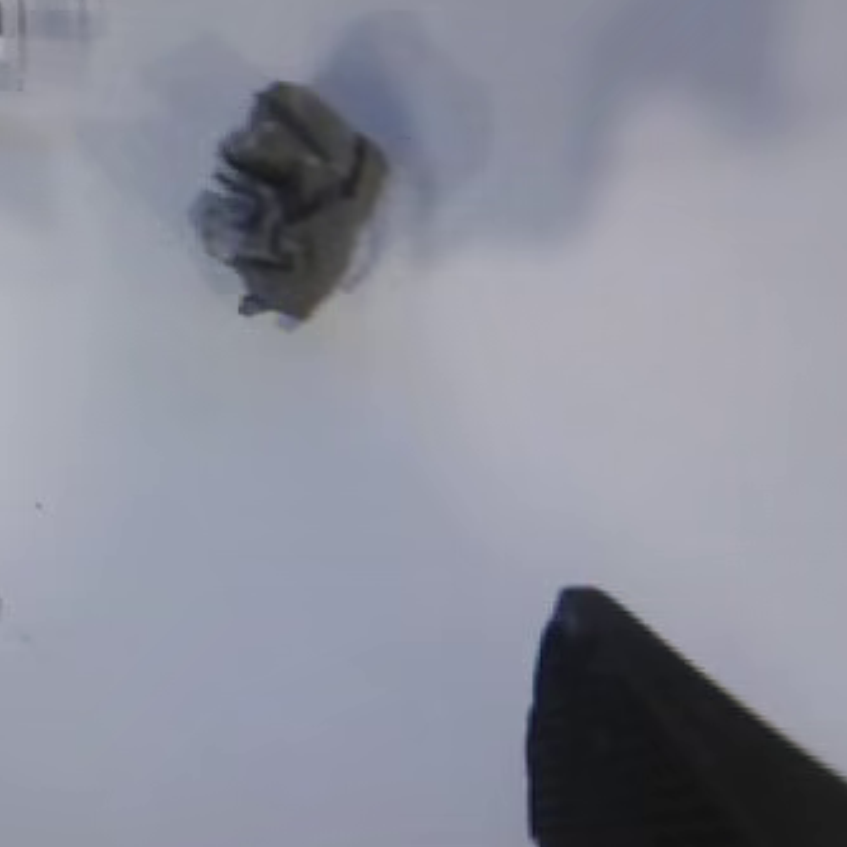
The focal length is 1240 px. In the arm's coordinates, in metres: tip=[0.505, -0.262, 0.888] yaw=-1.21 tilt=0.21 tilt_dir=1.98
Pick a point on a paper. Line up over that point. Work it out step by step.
Paper: pixel (295, 193)
Where the gripper would land: (335, 300)
Offset right in the image ≈ -0.004 m
Offset up in the image ≈ 0.024 m
Image right, in the arm's axes = (cos(yaw), sin(yaw)) = (cos(-1.21), sin(-1.21)) = (0.353, -0.936)
Image up, in the arm's axes = (-sin(yaw), cos(yaw)) = (0.936, 0.353)
Move = offset right · image right + offset up · image up = -0.004 · (0.353, -0.936) + 0.024 · (0.936, 0.353) = (0.021, 0.012) m
Target = tip + move = (0.505, -0.262) + (0.021, 0.012) = (0.526, -0.250) m
Distance to move = √(0.021² + 0.012²) = 0.024 m
Lined up before moving (within 0.02 m)? 0.024 ≥ 0.02, so no
